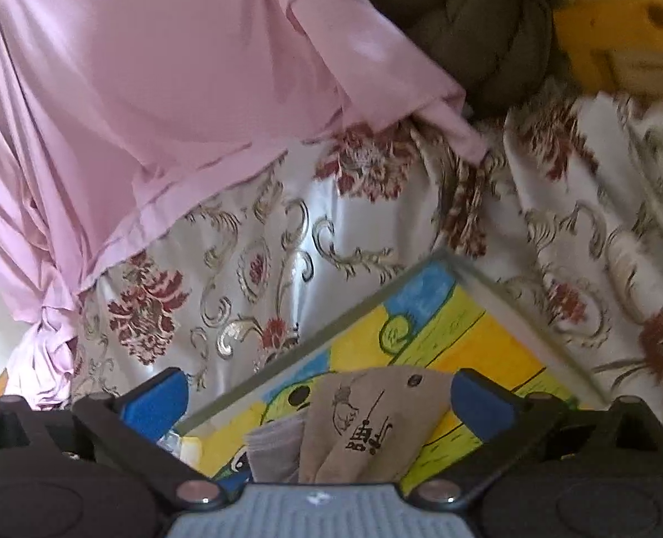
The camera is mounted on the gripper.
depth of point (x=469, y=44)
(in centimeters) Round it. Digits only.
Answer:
46
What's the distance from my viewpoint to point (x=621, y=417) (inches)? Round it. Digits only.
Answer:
3
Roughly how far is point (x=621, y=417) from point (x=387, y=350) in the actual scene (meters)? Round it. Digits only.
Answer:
0.30
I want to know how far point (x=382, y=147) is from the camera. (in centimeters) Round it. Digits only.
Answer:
51
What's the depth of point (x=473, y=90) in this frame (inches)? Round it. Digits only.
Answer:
20
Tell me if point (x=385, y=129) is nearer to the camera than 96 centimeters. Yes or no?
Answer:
yes
